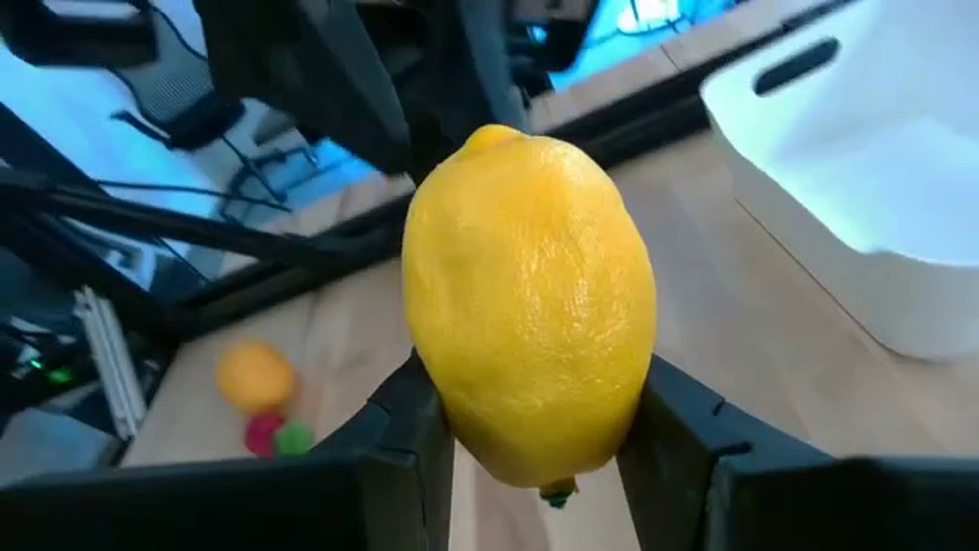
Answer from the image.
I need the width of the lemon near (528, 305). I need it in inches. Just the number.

1.6

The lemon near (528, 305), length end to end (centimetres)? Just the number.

6.1

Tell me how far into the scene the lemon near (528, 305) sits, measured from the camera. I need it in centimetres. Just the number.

7.5

